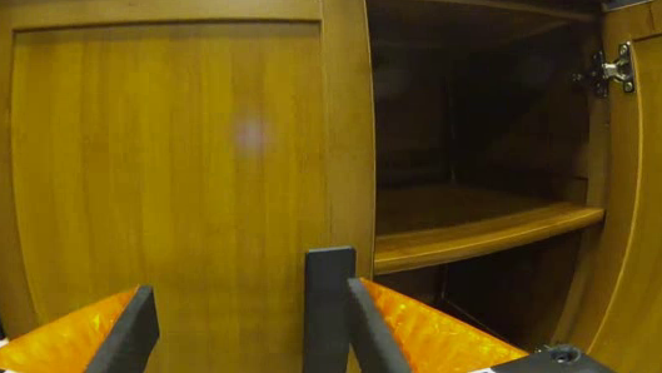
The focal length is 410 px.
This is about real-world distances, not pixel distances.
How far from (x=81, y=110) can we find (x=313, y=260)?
18.6cm

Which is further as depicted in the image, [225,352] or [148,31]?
[225,352]

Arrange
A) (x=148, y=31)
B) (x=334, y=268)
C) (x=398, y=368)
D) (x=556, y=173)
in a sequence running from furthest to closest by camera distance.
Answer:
(x=556, y=173) → (x=334, y=268) → (x=148, y=31) → (x=398, y=368)

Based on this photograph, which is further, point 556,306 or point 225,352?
point 556,306

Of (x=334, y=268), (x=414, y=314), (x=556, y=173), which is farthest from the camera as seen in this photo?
(x=556, y=173)

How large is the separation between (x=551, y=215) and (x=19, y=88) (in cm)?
47.8

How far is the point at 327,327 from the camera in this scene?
274 millimetres

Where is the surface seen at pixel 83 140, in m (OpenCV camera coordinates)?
(-0.154, -0.027, 0.215)

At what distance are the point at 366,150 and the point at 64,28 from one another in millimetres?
221

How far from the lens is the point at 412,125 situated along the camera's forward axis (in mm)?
628

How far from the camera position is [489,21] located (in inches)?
13.56

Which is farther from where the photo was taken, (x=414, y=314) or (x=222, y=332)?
(x=222, y=332)

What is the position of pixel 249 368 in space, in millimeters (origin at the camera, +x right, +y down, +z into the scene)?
(-54, 166, 283)

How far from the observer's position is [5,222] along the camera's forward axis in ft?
0.681

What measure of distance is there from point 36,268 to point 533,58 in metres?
0.556

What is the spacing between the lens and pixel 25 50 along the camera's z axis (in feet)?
0.616

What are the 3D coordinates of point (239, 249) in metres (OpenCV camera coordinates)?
(-0.058, 0.049, 0.259)

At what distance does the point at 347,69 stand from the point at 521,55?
0.327 metres

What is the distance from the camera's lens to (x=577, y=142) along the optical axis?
386 mm

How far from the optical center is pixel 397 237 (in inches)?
14.32

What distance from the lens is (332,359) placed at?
28.0 cm

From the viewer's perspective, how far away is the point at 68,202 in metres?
0.220

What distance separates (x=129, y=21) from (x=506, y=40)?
46.0 cm
